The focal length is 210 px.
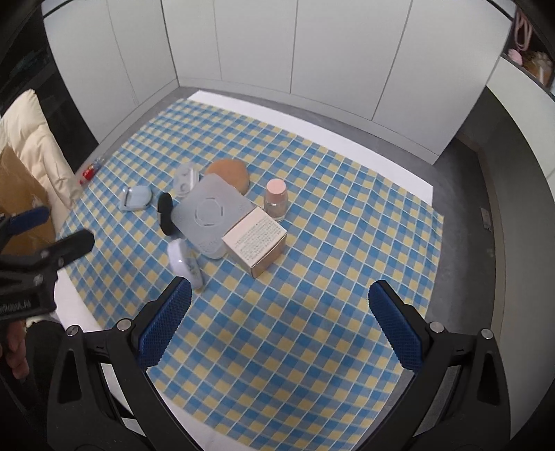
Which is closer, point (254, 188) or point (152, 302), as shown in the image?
point (152, 302)

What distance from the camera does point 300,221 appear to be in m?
0.27

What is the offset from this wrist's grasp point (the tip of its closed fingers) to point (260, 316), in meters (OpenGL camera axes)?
(-0.021, -0.069, -0.086)

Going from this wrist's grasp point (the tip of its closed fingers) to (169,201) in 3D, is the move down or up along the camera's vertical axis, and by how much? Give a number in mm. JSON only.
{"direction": "up", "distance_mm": 58}

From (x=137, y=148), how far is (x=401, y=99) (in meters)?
1.06

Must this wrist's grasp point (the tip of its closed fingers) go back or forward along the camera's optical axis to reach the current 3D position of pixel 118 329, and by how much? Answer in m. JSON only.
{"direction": "back", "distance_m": 0.073}

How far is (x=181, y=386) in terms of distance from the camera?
0.553ft

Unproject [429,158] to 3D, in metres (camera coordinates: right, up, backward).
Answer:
(0.851, 0.344, -0.950)

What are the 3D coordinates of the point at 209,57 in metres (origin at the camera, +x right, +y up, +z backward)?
(-0.421, 0.993, -0.982)

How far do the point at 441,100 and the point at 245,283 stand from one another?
1.09 meters

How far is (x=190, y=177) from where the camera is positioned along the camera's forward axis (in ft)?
0.92

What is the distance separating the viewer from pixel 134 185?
289mm

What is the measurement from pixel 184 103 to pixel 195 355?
47.7 centimetres

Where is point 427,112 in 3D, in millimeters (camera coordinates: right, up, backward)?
(721, 515, -750)

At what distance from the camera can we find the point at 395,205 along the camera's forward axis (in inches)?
11.32

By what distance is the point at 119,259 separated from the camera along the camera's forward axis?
0.23 meters

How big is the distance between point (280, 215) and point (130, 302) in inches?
8.85

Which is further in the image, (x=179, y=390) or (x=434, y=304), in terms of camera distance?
(x=434, y=304)

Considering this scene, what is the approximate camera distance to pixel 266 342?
7.96 inches

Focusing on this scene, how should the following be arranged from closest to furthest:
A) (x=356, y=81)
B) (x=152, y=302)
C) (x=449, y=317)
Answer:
1. (x=152, y=302)
2. (x=449, y=317)
3. (x=356, y=81)

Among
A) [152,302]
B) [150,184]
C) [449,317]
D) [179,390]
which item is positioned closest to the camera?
[152,302]

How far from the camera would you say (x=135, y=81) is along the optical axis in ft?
2.95

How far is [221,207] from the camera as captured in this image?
9.30 inches

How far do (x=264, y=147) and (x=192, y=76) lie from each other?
133.7cm

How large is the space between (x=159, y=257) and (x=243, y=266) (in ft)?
0.39

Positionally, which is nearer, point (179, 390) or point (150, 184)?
point (179, 390)

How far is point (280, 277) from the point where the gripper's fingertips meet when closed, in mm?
112
